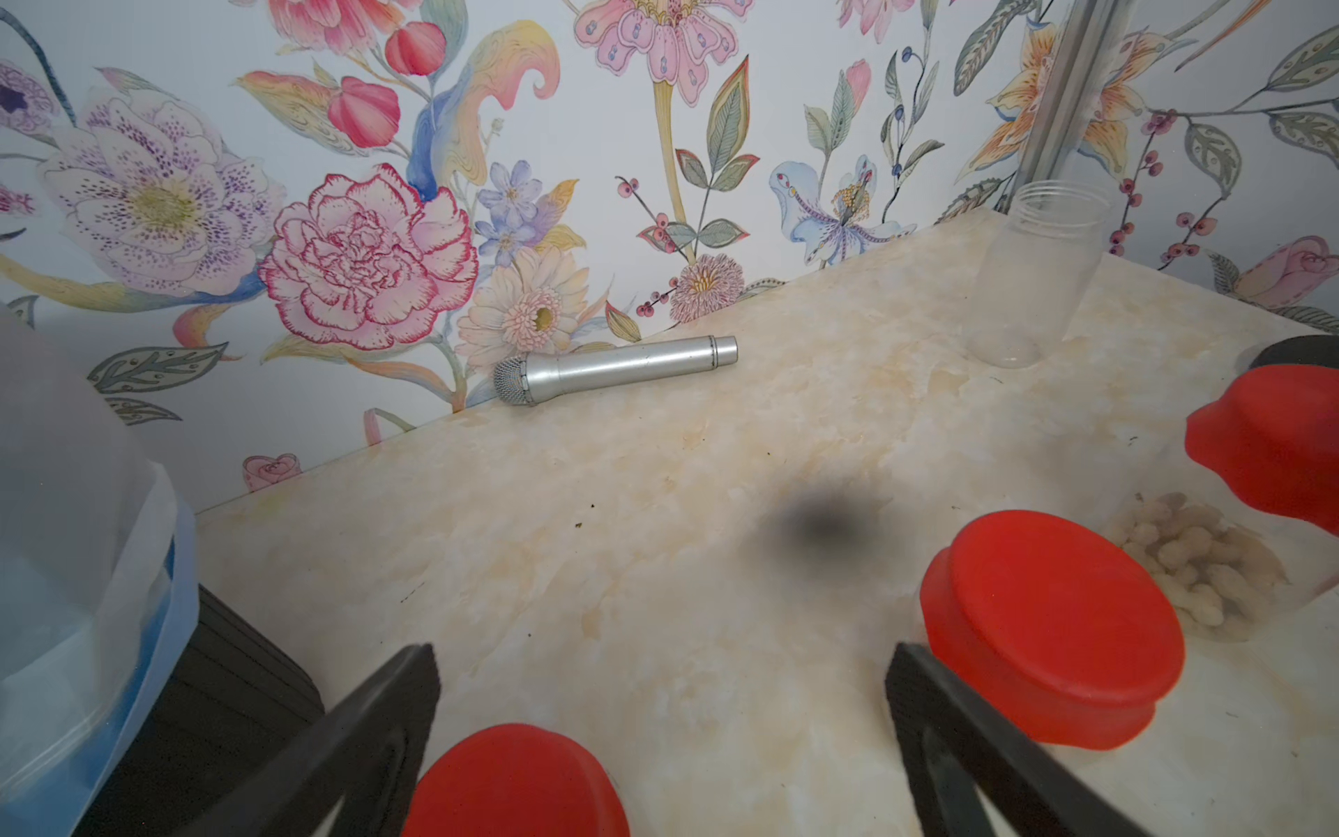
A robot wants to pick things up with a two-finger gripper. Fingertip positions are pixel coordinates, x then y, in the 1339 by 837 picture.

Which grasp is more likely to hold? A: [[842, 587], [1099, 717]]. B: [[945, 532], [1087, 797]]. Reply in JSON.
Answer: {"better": "B", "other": "finger_hits_object"}

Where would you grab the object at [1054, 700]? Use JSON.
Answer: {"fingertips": [[916, 547], [1176, 769]]}

